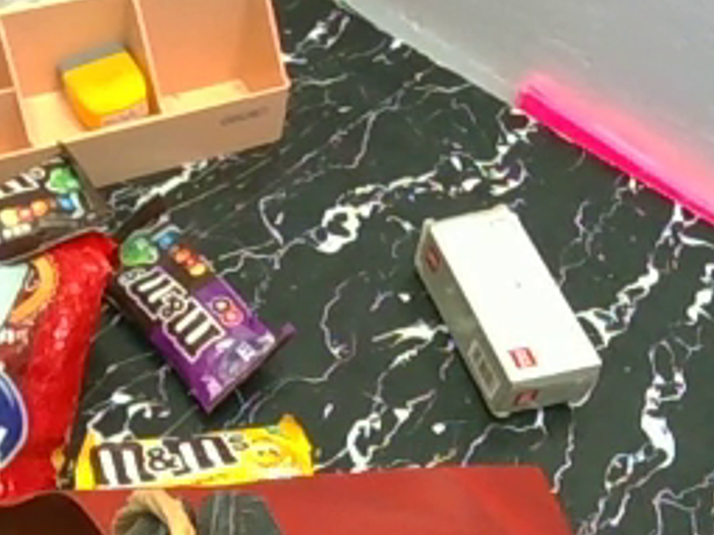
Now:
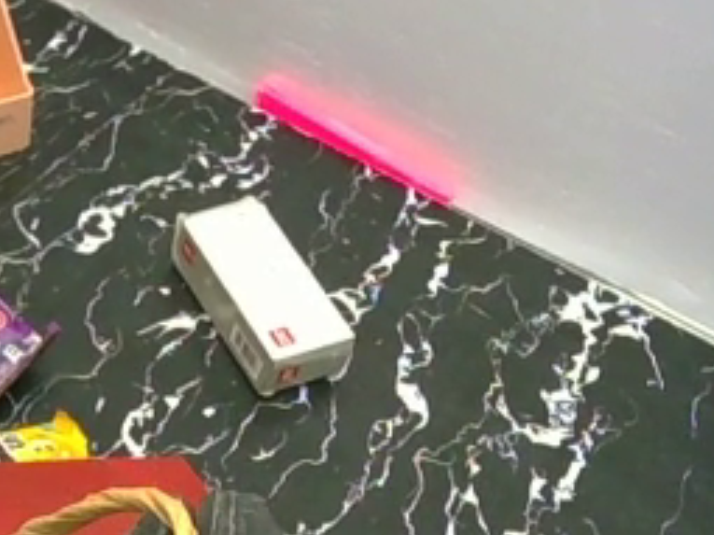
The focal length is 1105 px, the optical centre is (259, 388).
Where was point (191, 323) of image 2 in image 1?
[429, 333]
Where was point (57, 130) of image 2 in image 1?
[310, 123]
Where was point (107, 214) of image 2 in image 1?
[353, 213]
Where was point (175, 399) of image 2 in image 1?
[404, 411]
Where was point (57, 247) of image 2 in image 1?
[299, 244]
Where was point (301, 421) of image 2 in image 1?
[534, 447]
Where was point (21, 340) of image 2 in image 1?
[254, 339]
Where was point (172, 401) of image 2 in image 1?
[401, 414]
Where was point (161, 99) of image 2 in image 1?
[418, 96]
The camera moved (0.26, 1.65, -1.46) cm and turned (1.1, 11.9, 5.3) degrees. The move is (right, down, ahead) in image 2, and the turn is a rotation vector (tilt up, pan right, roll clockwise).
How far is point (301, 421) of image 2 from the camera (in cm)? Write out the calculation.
Match in image 1: (534, 447)
Lens distortion: small
With the camera's turn undone = (534, 447) rotated by (-1.1, -11.9, -5.3) degrees = (305, 452)
Parallax in y = 452 - 421 = 31 px
Pixels from centre = 452 - 388 = 64 px
Depth = (focal length * move down - pixels from centre * move ahead) / parallax = (1105 * 1.65 - 64 * (-1.46)) / 31 = (1823.25 - (-93.44)) / 31 = 1916.69 / 31 = 61.8 cm
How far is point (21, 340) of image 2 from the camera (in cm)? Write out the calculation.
Match in image 1: (254, 339)
Lens distortion: small
With the camera's turn undone = (254, 339) rotated by (-1.1, -11.9, -5.3) degrees = (18, 371)
Parallax in y = 371 - 340 = 31 px
Pixels from centre = 371 - 388 = -17 px
Depth = (focal length * move down - pixels from centre * move ahead) / parallax = (1105 * 1.65 - (-17) * (-1.46)) / 31 = (1823.25 - 24.82) / 31 = 1798.43 / 31 = 58.0 cm
